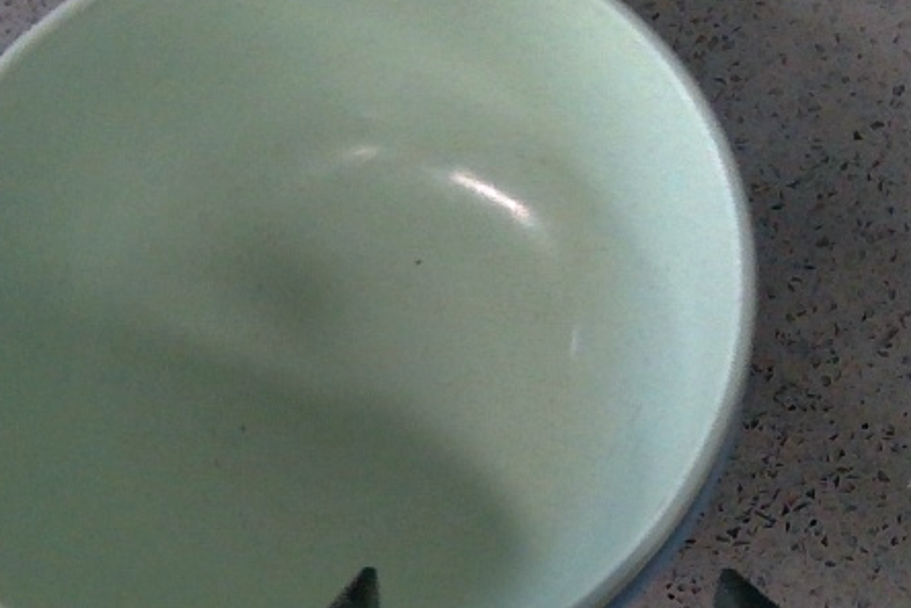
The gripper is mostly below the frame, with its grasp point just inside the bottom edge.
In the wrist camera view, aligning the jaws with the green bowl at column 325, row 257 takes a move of 4.1 centimeters to the left and 0.4 centimeters up.
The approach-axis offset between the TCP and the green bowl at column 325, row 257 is 10.6 centimeters.
